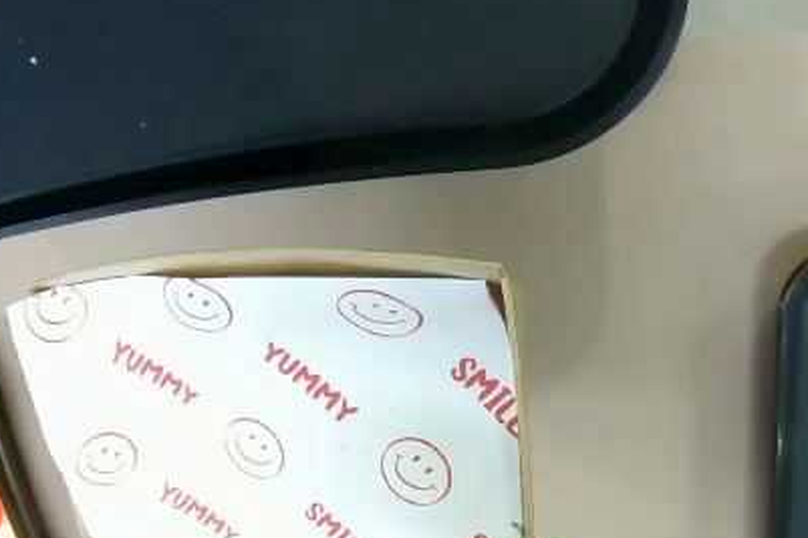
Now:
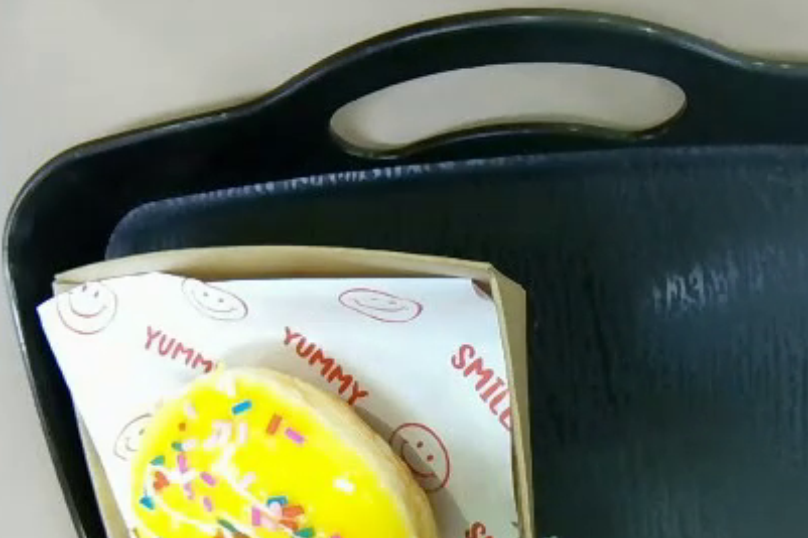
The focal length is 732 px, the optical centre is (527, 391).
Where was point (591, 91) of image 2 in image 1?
out of view
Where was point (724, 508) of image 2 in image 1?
out of view
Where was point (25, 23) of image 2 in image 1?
[753, 147]
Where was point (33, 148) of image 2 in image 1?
[753, 231]
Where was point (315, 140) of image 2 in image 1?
out of view
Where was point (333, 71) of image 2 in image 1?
out of view
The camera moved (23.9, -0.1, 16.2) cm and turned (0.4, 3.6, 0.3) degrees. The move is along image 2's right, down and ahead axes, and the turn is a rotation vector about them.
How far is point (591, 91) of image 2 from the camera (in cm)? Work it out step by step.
Match in image 1: out of view, so can't triangulate
Estimated depth: about 17.1 cm
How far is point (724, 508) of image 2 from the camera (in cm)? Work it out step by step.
Match in image 1: out of view, so can't triangulate
Estimated depth: about 21.3 cm
